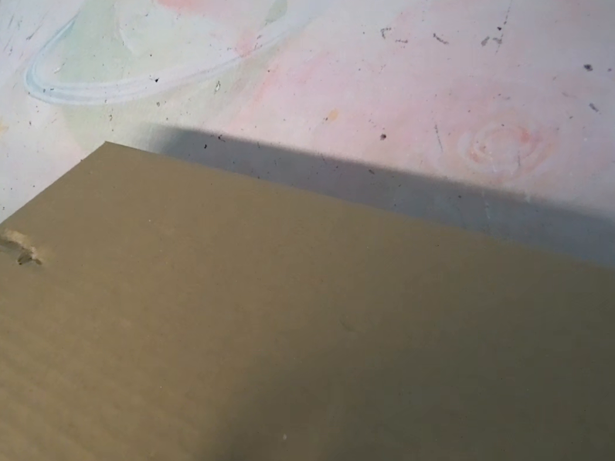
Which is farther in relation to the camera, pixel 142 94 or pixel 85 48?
pixel 85 48

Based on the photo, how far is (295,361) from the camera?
12.1 cm

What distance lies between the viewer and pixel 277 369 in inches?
4.66

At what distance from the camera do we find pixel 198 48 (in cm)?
29.0

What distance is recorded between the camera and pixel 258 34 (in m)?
0.282

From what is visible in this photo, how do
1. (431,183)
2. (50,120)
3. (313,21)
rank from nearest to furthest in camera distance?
(431,183) < (313,21) < (50,120)

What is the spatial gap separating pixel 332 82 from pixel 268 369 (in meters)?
0.190

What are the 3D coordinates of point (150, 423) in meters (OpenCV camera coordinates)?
(-0.045, 0.053, 0.104)

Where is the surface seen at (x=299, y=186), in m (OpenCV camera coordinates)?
(-0.007, -0.024, 0.245)

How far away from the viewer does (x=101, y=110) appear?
0.295 metres

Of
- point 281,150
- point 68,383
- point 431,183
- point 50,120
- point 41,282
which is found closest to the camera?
point 68,383

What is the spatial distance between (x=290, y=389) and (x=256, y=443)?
0.70 inches

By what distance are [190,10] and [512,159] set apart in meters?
0.237

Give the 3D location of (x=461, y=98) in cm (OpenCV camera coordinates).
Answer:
(7.8, -6.5, 24.2)

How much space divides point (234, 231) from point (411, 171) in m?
0.116

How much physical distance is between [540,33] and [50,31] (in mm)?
366

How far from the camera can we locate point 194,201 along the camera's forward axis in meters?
0.174

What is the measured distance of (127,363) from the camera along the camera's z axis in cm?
11.7

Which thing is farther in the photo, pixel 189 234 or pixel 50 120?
pixel 50 120

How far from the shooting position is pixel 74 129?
0.296m

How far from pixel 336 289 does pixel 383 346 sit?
2.4cm

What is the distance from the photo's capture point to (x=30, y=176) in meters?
0.294

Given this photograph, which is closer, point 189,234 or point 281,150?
point 189,234
